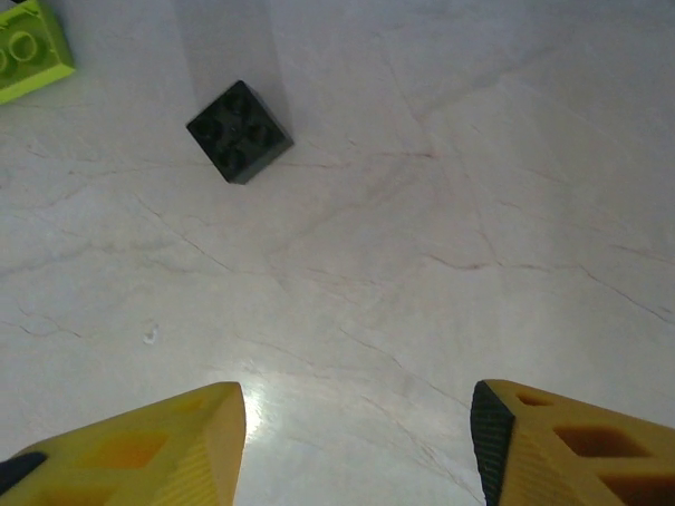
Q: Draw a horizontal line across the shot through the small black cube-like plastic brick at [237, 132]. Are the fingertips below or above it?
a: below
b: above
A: a
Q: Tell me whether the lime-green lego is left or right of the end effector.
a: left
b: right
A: a
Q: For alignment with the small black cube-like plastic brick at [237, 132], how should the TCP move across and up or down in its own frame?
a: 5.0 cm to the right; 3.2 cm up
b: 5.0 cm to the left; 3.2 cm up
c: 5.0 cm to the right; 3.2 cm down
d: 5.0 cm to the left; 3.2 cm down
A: b
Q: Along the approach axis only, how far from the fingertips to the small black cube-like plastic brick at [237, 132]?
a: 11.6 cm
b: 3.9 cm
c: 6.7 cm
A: a
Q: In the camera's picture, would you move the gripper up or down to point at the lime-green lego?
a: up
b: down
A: a
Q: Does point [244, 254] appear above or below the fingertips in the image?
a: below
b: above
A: b
